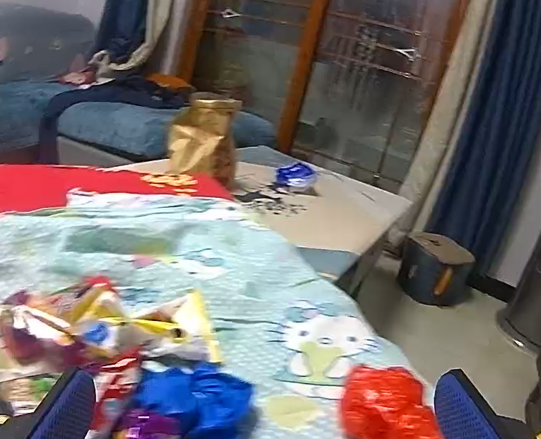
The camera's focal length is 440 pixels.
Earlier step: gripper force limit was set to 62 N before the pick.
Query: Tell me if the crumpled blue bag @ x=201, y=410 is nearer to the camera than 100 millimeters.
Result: no
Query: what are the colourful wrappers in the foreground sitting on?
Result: They're on a pale green-blue cloth with cartoon prints.
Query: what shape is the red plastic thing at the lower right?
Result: crumpled, roughly round lump
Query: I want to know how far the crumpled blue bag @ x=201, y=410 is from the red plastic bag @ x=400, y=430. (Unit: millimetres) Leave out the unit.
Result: 115
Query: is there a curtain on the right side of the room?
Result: Yes, a dark blue curtain hangs on the right.
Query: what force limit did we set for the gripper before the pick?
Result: The gripper force limit was set to 62 N.
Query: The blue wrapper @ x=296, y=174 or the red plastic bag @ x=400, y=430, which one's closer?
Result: red plastic bag
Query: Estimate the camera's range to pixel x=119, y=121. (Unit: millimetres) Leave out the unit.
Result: 1758
